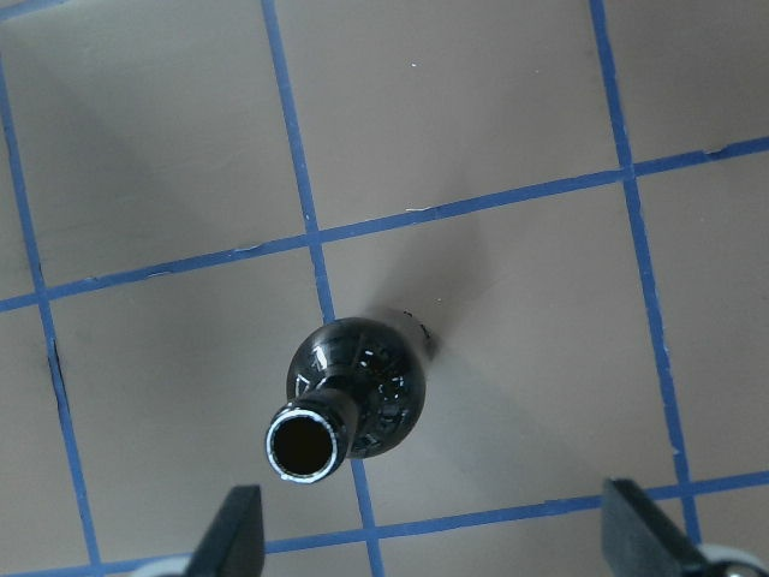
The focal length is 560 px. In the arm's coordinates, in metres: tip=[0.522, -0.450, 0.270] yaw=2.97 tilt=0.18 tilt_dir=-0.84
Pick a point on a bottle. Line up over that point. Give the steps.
Bottle: at (356, 373)
Going straight down, the gripper lands at: (453, 370)
Error right in the picture ≈ -0.041 m
Error up in the picture ≈ 0.020 m
Picture right, in the arm's axes = (cos(yaw), sin(yaw)) = (cos(2.97), sin(2.97)) = (-0.985, 0.171)
Picture up, in the arm's axes = (-sin(yaw), cos(yaw)) = (-0.171, -0.985)
Move = error right × picture right + error up × picture up = -0.041 × (-0.985, 0.171) + 0.020 × (-0.171, -0.985) = (0.037, -0.027) m
New position = tip + move = (0.522, -0.450) + (0.037, -0.027) = (0.559, -0.477) m
Distance to move = √(0.037² + (-0.027)²) = 0.046 m
Lined up already (within 0.02 m)? 0.046 ≥ 0.02, so no
